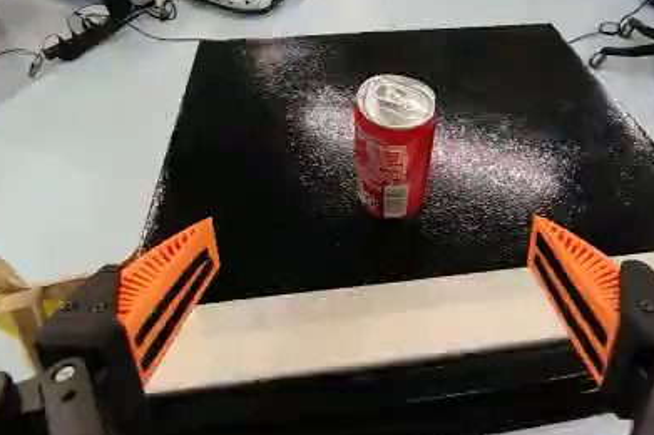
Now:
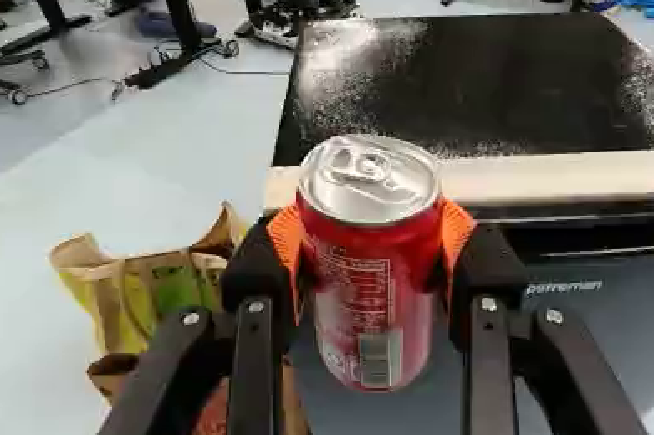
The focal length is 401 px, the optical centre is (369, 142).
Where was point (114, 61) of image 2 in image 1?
[32, 27]
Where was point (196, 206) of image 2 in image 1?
[132, 201]
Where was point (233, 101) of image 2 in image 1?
[171, 74]
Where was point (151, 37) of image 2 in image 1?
out of view
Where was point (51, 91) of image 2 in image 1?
out of view
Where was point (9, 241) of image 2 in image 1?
out of view
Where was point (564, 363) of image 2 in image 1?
on the gripper
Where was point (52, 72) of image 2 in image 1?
out of view
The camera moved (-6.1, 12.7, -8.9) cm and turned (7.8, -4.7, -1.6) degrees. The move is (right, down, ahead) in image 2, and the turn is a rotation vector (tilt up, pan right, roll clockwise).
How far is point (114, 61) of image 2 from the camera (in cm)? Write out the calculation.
Same point in image 1: (32, 27)
Lens distortion: small
Corrected for the turn = (32, 27) rotated by (-7.8, 4.7, 1.6) degrees = (95, 81)
Disparity in y = 81 − 61 = 20 px
Pixels from centre = 81 − 142 = -61 px
Depth = (focal length × move down − pixels from centre × move ahead) / disparity = (401 × 12.7 − (-61) × (-8.9)) / 20 = (5092.7 − 542.9) / 20 = 4549.8 / 20 = 227.5 cm
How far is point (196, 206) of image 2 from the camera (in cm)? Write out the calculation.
Same point in image 1: (132, 201)
Lens distortion: small
Corrected for the turn = (132, 201) rotated by (-7.8, 4.7, 1.6) degrees = (166, 248)
Disparity in y = 248 − 206 = 42 px
Pixels from centre = 248 − 142 = 106 px
Depth = (focal length × move down − pixels from centre × move ahead) / disparity = (401 × 12.7 − 106 × (-8.9)) / 42 = (5092.7 − (-943.4)) / 42 = 6036.1 / 42 = 143.7 cm
